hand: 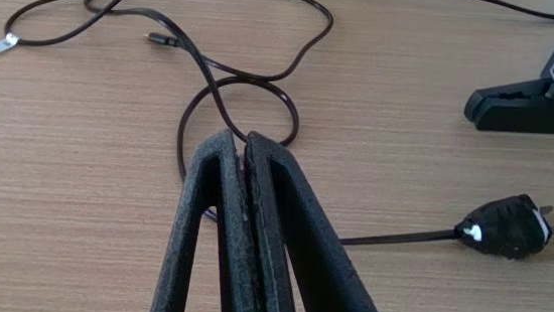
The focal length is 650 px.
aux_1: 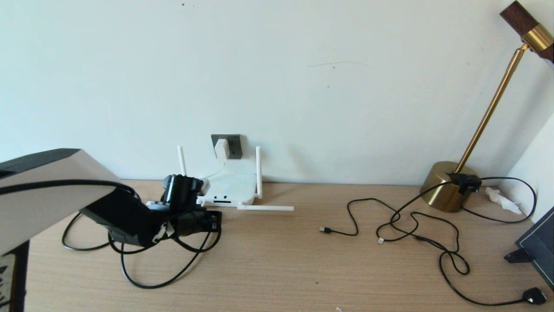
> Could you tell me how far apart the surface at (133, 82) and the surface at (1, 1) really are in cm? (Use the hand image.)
That's roughly 13 cm.
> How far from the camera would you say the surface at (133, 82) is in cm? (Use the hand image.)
Depth: 40 cm.
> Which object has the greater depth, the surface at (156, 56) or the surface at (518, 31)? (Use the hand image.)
The surface at (518, 31) lies farther out.
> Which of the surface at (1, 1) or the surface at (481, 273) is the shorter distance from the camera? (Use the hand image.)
The surface at (481, 273) is closest.
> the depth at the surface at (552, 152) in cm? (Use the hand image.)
Estimated at 42 cm.
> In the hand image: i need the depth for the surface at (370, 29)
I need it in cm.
48 cm or so.
